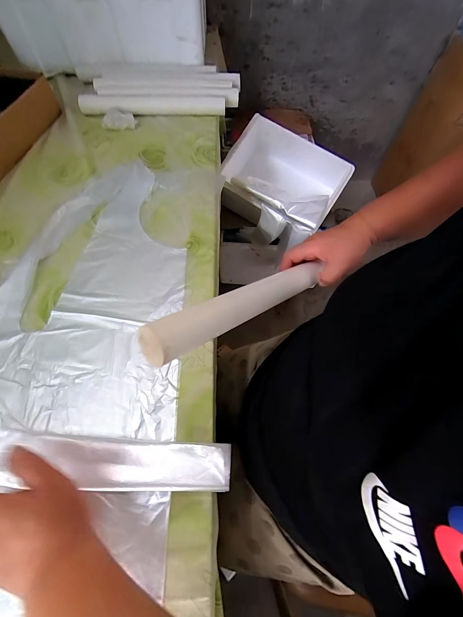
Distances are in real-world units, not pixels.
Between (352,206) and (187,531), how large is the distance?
208.6cm

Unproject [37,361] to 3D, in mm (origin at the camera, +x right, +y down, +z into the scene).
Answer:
(-276, 75, 368)

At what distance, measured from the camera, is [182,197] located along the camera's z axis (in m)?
0.529

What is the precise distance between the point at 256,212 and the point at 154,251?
1.718 ft

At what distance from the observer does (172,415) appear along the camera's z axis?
341 mm

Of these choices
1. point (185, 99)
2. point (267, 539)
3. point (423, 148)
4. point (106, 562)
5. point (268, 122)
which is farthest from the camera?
point (423, 148)

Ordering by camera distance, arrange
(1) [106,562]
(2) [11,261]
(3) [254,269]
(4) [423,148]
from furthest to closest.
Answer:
1. (4) [423,148]
2. (3) [254,269]
3. (2) [11,261]
4. (1) [106,562]

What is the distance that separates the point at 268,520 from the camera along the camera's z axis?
35.9cm

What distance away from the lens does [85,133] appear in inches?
23.16

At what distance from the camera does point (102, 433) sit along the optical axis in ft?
1.087

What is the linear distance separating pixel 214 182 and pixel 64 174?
31.8 centimetres

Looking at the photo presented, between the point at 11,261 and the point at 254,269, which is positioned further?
the point at 254,269

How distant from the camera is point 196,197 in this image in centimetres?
53.1

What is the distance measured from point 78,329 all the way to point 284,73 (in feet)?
4.516

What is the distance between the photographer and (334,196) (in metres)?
0.888

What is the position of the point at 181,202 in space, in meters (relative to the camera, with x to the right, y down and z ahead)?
(-0.102, -0.215, 0.523)

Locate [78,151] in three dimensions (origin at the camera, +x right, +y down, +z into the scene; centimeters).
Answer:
(-33.3, -34.4, 56.5)

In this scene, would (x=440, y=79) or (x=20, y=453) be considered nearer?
(x=20, y=453)

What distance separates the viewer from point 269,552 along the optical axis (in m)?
0.356

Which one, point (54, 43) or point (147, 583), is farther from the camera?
point (54, 43)

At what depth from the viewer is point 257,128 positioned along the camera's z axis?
848mm

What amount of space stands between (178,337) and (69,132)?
0.661 m

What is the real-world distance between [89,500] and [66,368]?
0.546 ft
